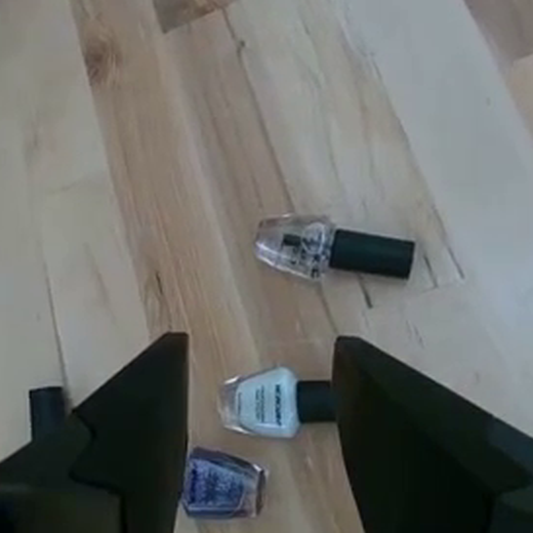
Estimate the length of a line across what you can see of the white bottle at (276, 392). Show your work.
Physical span ≈ 2.6 cm
Endpoints: (276, 368), (276, 436)
Span in pixels = 436 − 368 = 68 px
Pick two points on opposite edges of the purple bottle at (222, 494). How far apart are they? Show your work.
Physical span ≈ 2.4 cm
Endpoints: (219, 517), (228, 453)
Span in pixels = √((228 − 219)² + (517 − 453)²) = 65 px
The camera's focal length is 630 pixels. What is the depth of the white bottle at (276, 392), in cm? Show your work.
Depth = focal length × physical span ÷ span in pixels = 630 × 2.6 ÷ 68 = 24.1 cm
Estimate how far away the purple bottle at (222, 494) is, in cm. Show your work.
Depth = focal length × physical span ÷ span in pixels = 630 × 2.4 ÷ 65 = 23.3 cm
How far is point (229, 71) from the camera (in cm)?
29.9
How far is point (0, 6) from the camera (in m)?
0.355
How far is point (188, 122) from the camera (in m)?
0.300
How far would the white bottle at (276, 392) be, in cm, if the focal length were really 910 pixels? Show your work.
Depth = focal length × physical span ÷ span in pixels = 910 × 2.6 ÷ 68 = 34.8 cm
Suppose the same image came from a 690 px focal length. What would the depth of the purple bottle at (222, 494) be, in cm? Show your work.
Depth = focal length × physical span ÷ span in pixels = 690 × 2.4 ÷ 65 = 25.5 cm
